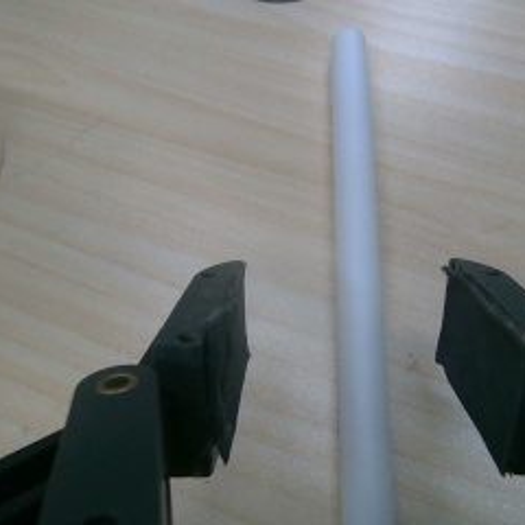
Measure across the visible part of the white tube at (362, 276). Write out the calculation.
True size ~ 1.2 cm
Edge pixels: (335, 277), (379, 276)
Size in pixels = sqrt((379 - 335)**2 + (277 - 276)**2) = 44 px
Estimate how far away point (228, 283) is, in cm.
8.8
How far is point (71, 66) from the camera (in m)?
0.178
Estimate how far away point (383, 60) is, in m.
0.173
